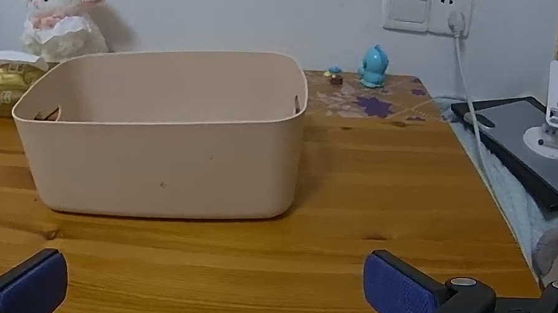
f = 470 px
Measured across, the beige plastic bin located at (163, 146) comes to 270 millimeters.
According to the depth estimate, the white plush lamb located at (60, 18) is 748 millimeters from the camera.
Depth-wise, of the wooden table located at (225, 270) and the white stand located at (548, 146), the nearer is the wooden table.
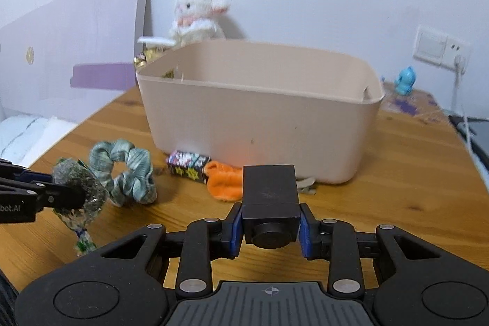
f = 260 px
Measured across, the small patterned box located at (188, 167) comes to 30 millimeters.
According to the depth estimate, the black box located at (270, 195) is 136 millimeters from the camera.
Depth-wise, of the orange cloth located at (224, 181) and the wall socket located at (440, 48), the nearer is the orange cloth.
